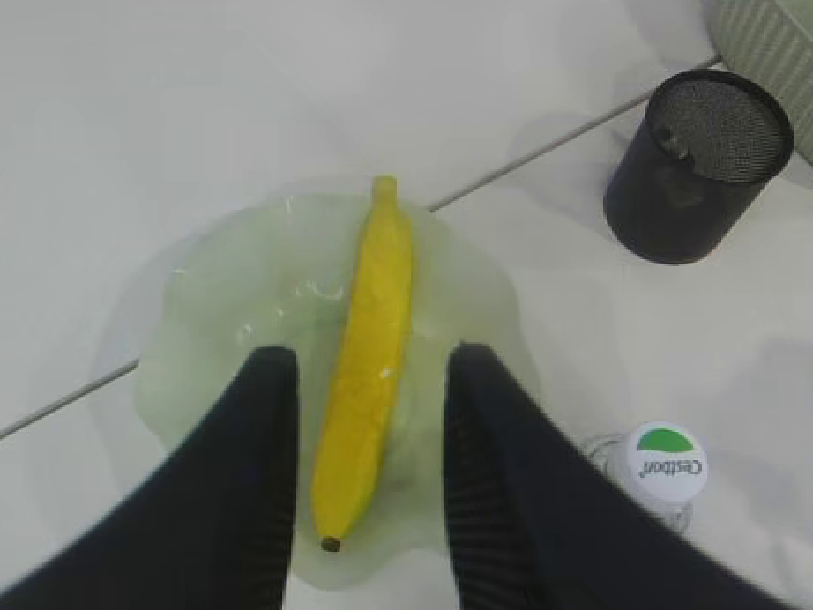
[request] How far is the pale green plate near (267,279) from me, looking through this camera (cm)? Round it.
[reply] Estimated at 53 cm.
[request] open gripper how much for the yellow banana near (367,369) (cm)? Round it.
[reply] 4 cm
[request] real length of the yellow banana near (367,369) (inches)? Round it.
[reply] Probably 7 in.
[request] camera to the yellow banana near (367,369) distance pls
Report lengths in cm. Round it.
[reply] Close to 49 cm.
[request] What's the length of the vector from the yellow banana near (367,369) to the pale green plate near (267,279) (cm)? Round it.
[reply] Close to 9 cm.
